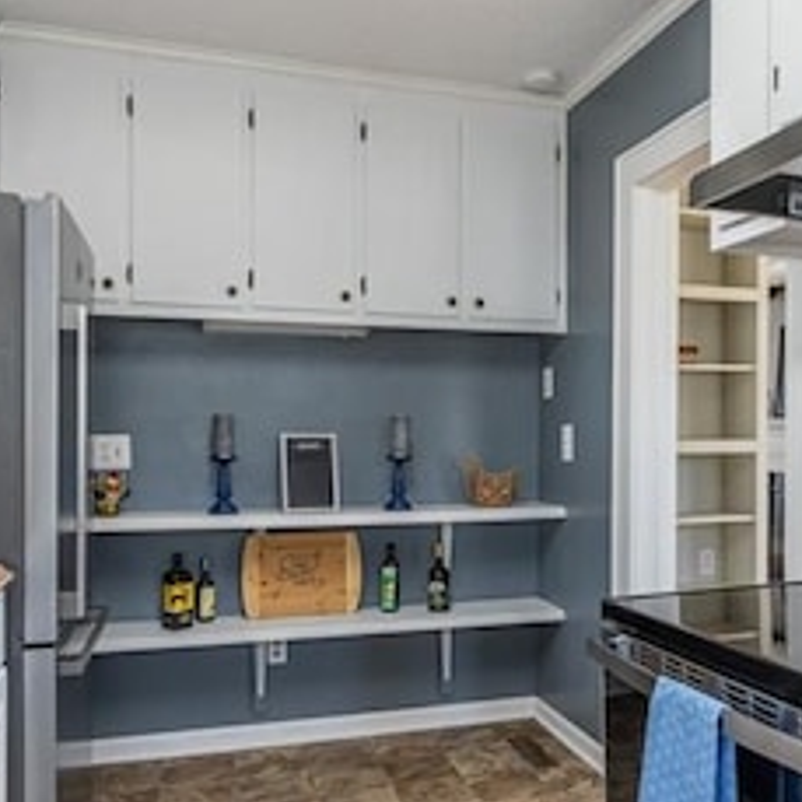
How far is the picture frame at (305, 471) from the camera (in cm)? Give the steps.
Opposite edges: (309, 431), (309, 511)
Physical size ≈ 29.8 cm
Apparent size = 511 - 431 = 80 px
Focal length ≈ 950 px
Distance from the camera = focal length * physical size / apparent size = 950 * 29.8 / 80 = 353.9 cm
